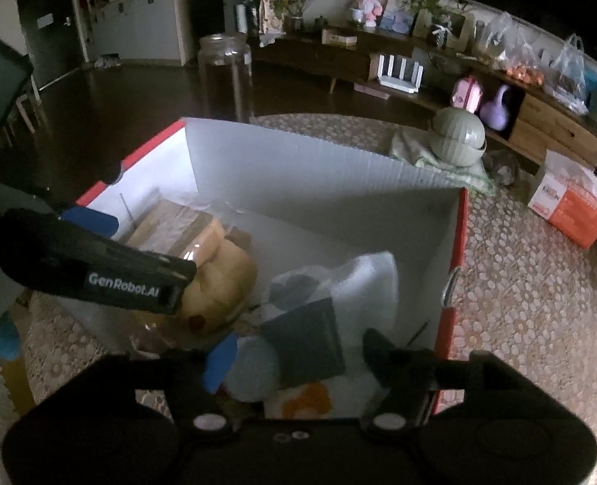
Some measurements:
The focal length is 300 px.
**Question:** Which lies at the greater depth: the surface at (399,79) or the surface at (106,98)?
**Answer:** The surface at (106,98)

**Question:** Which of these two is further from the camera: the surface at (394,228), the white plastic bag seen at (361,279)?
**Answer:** The surface at (394,228)

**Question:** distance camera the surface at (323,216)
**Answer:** 29.7 centimetres

